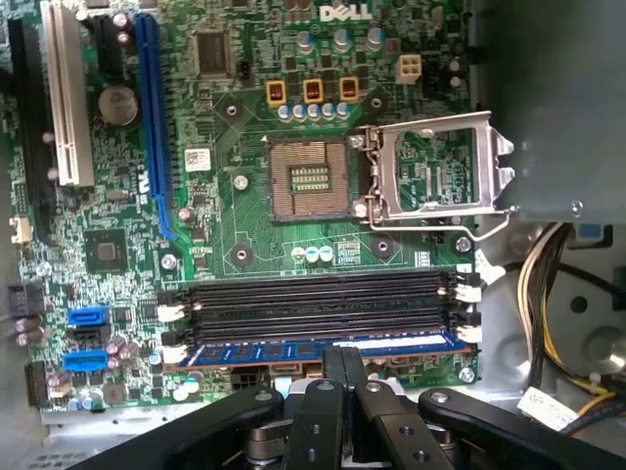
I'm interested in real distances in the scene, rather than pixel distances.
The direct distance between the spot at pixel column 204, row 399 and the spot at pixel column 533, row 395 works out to 171 mm.
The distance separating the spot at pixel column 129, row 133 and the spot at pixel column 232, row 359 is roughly 127 mm.
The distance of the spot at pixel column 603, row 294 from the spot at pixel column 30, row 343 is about 323 mm.
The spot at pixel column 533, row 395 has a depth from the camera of 190 mm.
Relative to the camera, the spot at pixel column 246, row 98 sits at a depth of 200 mm.
